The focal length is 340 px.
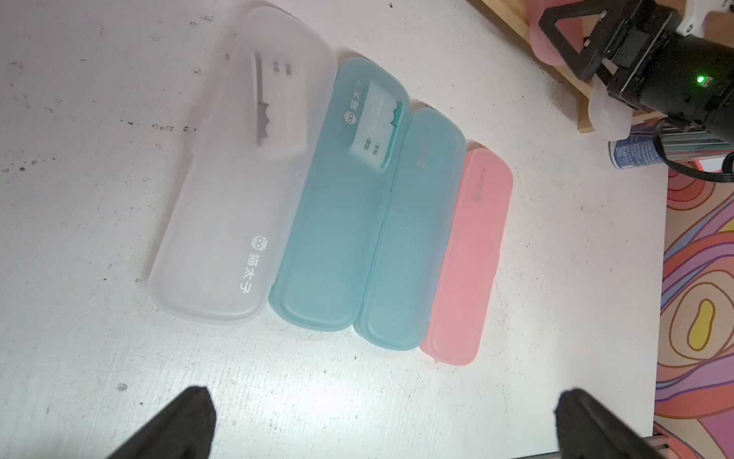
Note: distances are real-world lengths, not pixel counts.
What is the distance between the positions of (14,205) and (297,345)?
0.19 meters

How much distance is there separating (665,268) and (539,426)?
0.51 m

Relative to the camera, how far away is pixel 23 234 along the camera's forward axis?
20.9 centimetres

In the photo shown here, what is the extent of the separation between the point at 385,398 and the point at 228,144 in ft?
0.81

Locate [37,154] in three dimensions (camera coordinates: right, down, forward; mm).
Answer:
(-187, -41, 211)

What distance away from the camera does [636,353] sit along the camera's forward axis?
0.58 m

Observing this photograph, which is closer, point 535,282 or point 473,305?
point 473,305

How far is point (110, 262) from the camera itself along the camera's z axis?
228mm

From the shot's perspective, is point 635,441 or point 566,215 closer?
point 635,441

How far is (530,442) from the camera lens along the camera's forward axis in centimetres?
43.1

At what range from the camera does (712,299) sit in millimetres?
617

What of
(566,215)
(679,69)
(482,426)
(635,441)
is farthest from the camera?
(566,215)

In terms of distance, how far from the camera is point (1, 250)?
8.08 inches

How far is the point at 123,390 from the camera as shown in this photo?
0.23 meters

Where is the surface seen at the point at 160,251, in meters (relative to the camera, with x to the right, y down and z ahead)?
(-0.130, 0.012, 0.232)

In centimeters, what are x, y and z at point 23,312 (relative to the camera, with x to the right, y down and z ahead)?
(-19.0, 4.2, 21.0)

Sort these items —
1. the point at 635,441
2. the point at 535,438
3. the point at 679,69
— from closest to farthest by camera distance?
the point at 635,441 → the point at 679,69 → the point at 535,438

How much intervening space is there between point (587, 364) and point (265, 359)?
47.2cm

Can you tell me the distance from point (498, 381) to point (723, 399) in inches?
20.80

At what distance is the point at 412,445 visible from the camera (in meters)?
0.34

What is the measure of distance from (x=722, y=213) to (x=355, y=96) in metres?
0.79

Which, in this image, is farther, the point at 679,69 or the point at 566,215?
the point at 566,215

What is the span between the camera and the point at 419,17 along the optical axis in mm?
345
